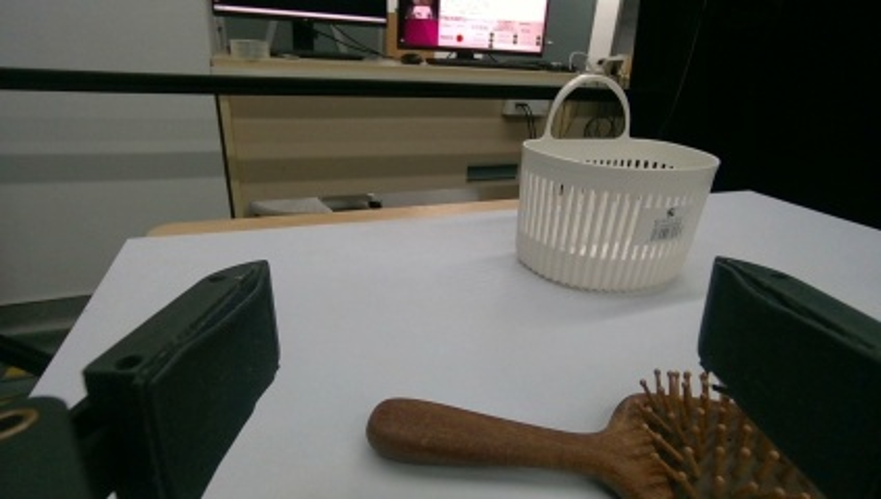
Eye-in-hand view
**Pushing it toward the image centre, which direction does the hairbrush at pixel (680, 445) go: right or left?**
left

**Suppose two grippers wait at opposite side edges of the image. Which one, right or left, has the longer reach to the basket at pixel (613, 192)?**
left

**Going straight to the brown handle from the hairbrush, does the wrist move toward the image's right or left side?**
left

